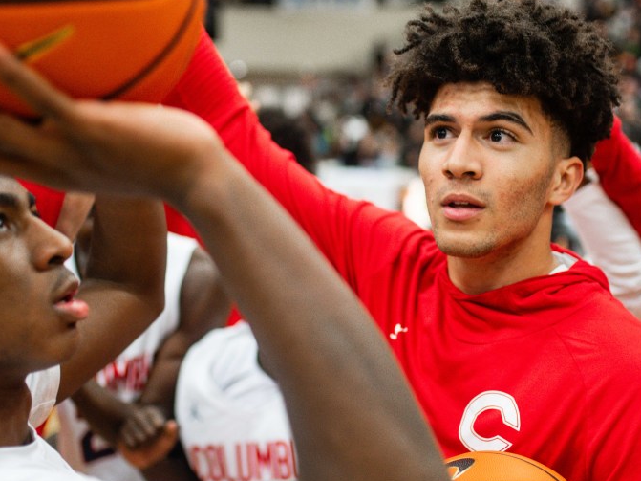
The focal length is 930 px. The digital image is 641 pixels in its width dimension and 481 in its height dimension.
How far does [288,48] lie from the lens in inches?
1028

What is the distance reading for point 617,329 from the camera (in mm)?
2125

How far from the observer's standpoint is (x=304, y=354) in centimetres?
117

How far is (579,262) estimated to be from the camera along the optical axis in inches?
94.7

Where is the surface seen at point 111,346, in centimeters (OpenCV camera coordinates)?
(-47, 24, 210)

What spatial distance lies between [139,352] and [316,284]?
10.3 feet

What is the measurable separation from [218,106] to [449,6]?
2.32ft

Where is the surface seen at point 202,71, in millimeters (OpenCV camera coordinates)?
(-327, -468, 2628)

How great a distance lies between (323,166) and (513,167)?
1141 centimetres

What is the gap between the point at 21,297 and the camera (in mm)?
1564

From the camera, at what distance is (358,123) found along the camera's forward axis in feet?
69.4

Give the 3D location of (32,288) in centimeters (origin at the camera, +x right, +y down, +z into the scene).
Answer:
(-48, 8, 158)

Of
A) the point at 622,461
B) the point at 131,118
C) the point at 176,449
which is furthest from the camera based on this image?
the point at 176,449

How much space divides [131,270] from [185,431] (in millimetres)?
1860

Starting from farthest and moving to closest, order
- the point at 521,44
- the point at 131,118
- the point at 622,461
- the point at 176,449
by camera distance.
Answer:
the point at 176,449 > the point at 521,44 > the point at 622,461 > the point at 131,118

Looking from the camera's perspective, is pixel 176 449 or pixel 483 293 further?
pixel 176 449

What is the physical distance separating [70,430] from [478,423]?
2.65 meters

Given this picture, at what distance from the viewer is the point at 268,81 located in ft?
86.0

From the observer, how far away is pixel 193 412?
3.84m

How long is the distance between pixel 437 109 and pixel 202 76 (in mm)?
667

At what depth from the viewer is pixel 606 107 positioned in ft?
8.26

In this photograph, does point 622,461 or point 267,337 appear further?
point 622,461
